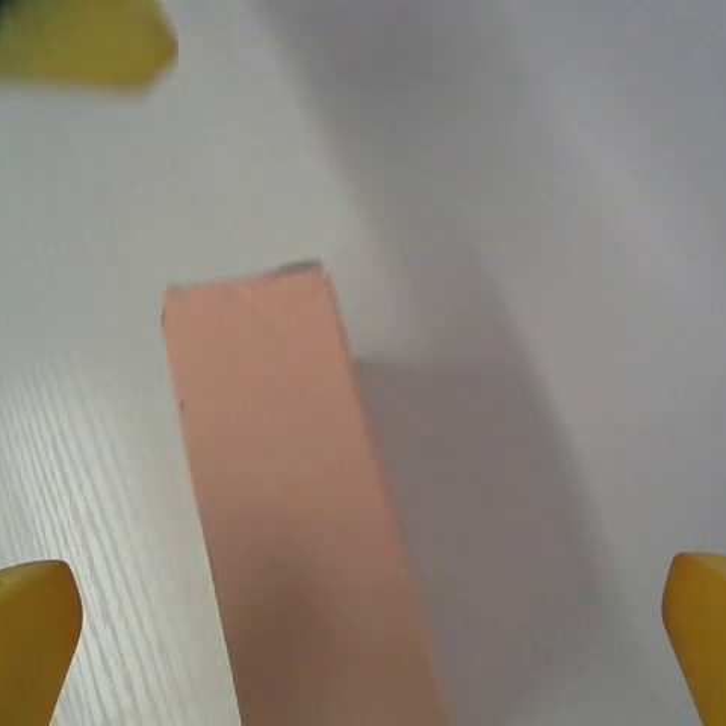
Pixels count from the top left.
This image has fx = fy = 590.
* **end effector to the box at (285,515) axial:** 2.8 centimetres
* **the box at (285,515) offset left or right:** Left by 1.7 centimetres
